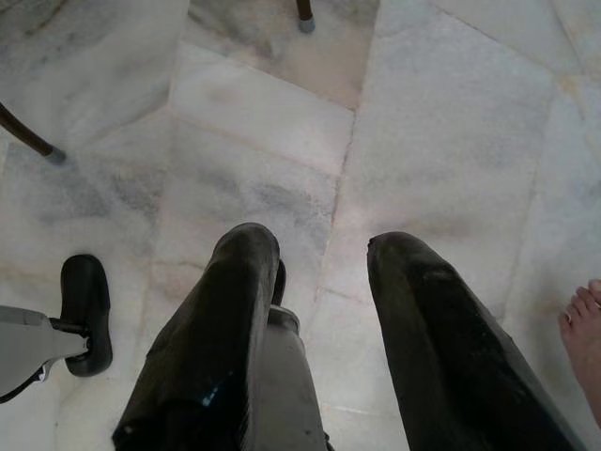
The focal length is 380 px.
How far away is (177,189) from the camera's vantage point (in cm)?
65.9

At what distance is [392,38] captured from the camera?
2.211 ft

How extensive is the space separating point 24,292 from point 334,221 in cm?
54.9

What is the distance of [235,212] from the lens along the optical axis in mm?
661

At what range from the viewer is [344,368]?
66.6 cm

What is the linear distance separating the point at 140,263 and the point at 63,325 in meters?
0.147

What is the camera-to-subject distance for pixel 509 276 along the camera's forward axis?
0.680 metres

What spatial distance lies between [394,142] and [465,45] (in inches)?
8.58

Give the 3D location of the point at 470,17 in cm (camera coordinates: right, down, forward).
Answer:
(30.8, -36.2, 68.0)

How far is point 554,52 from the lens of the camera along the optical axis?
68.8cm

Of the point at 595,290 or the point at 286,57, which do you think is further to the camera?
the point at 286,57

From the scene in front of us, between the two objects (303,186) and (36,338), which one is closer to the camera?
(36,338)

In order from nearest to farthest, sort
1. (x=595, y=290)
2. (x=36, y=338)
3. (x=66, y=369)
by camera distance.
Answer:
(x=36, y=338)
(x=595, y=290)
(x=66, y=369)

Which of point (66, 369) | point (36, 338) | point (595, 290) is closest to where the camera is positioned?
point (36, 338)

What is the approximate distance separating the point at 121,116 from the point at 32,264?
11.76 inches

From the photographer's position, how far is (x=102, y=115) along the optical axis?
0.658 metres

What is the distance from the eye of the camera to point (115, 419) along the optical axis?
0.652 meters

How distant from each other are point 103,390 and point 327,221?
0.485 meters

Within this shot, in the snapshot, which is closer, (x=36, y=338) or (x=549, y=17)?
(x=36, y=338)

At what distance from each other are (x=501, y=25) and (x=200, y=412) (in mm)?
806

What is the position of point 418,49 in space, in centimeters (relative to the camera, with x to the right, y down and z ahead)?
(21.3, -30.2, 67.6)

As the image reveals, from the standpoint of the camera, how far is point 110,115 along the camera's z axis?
0.659 metres

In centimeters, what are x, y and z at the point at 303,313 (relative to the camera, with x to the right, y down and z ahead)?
(0.9, 16.4, 66.3)
